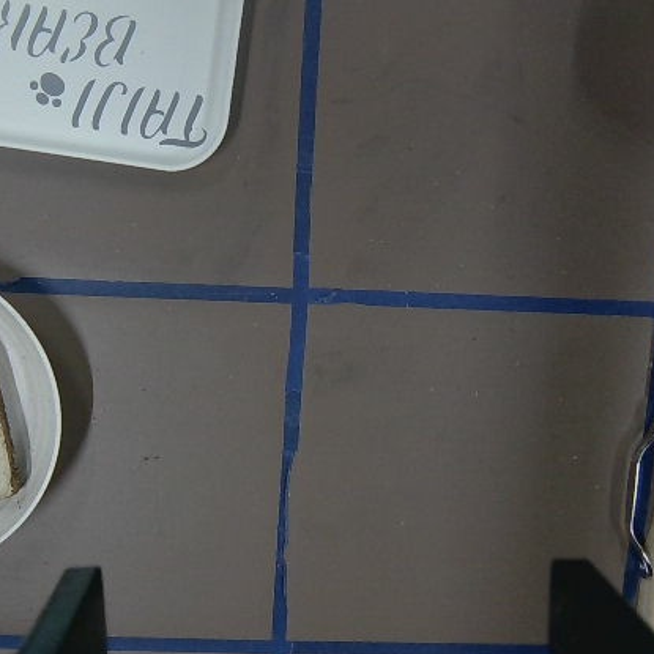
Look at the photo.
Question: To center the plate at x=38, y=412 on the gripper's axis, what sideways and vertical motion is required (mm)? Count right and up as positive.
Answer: -156, -35

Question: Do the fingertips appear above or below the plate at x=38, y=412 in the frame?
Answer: below

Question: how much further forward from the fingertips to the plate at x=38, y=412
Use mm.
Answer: 293

